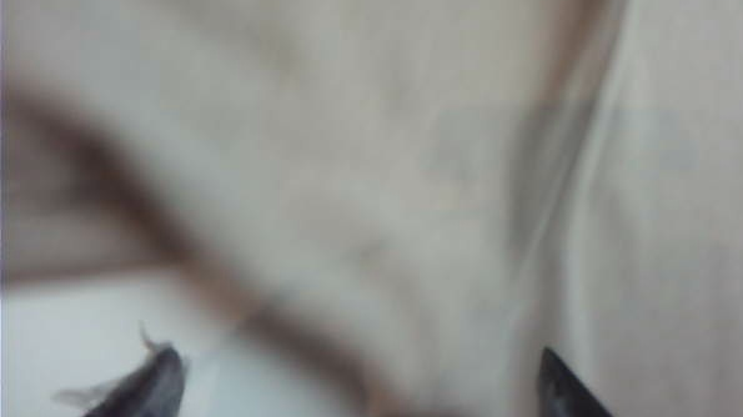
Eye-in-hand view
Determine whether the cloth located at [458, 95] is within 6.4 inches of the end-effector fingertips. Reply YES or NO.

YES.

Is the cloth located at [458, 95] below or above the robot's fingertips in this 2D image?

Above.

